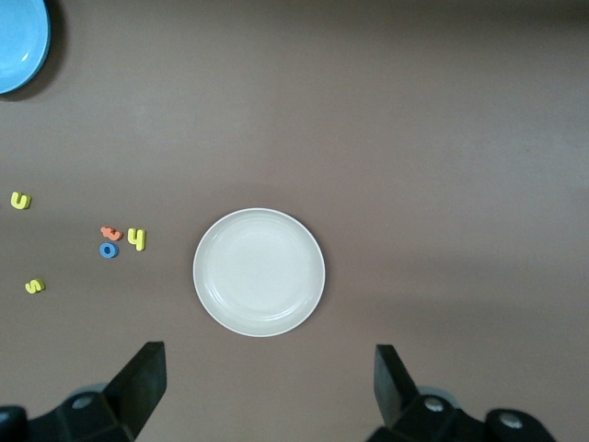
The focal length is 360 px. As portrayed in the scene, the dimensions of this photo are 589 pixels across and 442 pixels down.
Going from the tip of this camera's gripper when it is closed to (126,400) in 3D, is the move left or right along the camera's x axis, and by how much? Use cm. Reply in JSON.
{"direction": "left", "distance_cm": 4.5}

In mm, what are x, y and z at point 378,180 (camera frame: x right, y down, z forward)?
(122, -62, 530)

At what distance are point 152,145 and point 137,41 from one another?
0.500 ft

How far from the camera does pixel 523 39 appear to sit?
49.4 centimetres

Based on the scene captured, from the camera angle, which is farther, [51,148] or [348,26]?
[51,148]

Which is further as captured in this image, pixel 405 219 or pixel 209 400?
pixel 209 400

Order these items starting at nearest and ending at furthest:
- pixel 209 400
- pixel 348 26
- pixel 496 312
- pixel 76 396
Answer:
pixel 76 396 < pixel 348 26 < pixel 496 312 < pixel 209 400

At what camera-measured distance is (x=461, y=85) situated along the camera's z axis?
1.660 feet

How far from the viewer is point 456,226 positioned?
53.2cm

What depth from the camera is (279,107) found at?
0.52 metres

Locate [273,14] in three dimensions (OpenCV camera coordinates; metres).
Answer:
(-0.033, -0.298, 0.507)

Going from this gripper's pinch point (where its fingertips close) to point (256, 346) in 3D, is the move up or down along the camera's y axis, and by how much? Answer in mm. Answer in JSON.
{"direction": "down", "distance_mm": 141}

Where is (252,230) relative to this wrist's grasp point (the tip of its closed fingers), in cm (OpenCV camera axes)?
(-5.6, -4.7, 38.0)

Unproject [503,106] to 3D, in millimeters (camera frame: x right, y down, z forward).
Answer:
(297, -167, 507)

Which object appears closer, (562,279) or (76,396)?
(76,396)

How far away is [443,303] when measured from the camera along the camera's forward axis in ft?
1.80

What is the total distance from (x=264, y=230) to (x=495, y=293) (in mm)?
366

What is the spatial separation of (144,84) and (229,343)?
0.42m

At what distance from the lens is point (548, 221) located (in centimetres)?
52.4

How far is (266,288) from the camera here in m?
0.56

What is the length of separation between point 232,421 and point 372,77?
59.0 cm

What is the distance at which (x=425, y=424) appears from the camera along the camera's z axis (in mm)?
96

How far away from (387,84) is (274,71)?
0.17m

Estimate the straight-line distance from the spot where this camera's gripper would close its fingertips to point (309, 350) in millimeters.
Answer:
432

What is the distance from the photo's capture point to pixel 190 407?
23.41 inches

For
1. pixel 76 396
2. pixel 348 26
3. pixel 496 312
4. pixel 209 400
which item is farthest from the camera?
pixel 209 400

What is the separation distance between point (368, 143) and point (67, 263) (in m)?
0.51
